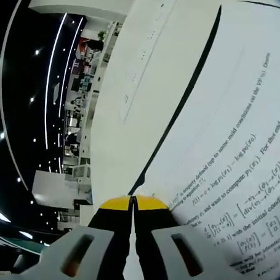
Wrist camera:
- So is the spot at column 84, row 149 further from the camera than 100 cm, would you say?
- Yes
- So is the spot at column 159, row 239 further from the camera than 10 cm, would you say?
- No
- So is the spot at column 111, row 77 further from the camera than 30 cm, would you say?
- Yes
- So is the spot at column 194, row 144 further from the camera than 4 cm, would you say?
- Yes
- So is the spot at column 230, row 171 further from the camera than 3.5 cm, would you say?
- Yes
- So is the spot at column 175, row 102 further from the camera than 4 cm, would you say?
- Yes
